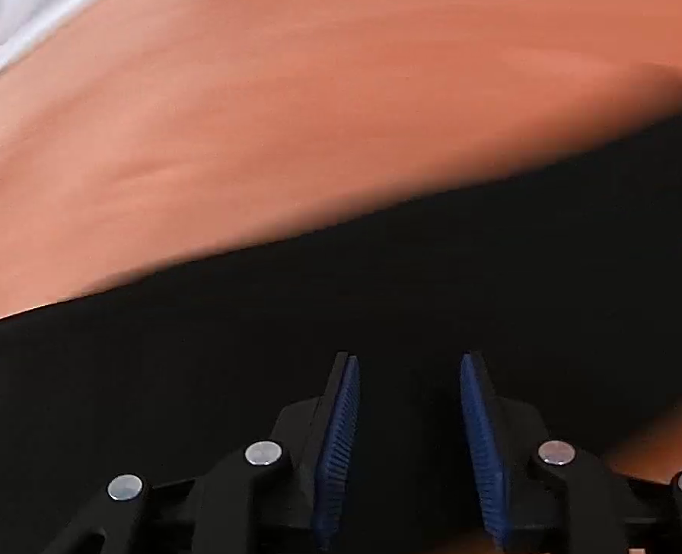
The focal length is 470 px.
<question>camera to point (x=144, y=498) distance pls
(Unit: centimetres) Format: JSON</question>
<answer>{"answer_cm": 7.3}</answer>
<question>How far from the camera would you say point (x=615, y=390) is (centimetres)? Format: JSON</question>
<answer>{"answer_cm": 12.5}</answer>
<question>Range to point (x=146, y=267) (centimetres)? Format: JSON</question>
<answer>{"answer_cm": 23.9}</answer>
<question>i need the depth for point (x=655, y=311)
(Unit: centimetres) Format: JSON</question>
<answer>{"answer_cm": 13.0}</answer>
<question>Which is nearer in depth, point (x=231, y=102) or point (x=513, y=528)? Format: JSON</question>
<answer>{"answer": "point (x=513, y=528)"}</answer>
<question>how far away is point (x=386, y=145) from the camera in this shot
(Unit: centimetres) Format: JSON</question>
<answer>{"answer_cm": 21.1}</answer>
